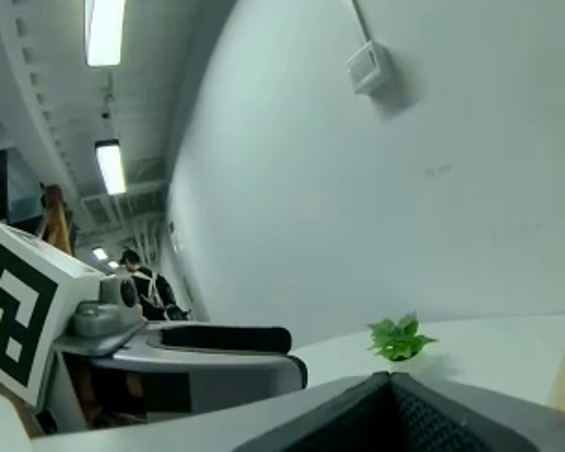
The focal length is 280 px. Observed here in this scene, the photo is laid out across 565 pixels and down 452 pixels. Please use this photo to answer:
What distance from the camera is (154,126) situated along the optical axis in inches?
120.99

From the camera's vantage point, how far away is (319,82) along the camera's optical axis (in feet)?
2.508

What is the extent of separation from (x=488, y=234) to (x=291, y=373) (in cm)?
45.9

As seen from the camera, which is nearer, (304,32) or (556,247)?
(556,247)

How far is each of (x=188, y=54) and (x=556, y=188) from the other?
2.502 metres

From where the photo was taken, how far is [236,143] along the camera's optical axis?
1.398 meters

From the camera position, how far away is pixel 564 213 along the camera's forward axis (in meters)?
0.283

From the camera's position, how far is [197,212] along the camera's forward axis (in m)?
2.502

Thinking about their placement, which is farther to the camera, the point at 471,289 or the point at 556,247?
the point at 471,289

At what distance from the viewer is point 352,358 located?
550 mm

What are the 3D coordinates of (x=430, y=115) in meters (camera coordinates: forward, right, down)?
(0.477, 0.275, -0.225)

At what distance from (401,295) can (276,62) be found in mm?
877

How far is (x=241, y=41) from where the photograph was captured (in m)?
1.194

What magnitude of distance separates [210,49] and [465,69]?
1.617 meters

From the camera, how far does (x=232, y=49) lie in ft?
4.264

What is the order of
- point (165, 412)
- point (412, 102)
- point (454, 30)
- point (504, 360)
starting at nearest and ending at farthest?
point (165, 412) < point (504, 360) < point (454, 30) < point (412, 102)

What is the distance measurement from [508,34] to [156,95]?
2.814 meters

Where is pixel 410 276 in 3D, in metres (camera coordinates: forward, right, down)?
(0.602, 0.293, 0.121)

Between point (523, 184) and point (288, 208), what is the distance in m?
0.806

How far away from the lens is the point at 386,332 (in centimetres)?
39.2

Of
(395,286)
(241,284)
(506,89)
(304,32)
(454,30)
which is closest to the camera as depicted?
(506,89)

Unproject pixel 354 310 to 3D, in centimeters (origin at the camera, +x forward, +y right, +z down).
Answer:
(82.8, 21.2, 26.3)

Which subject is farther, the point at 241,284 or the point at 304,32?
the point at 241,284
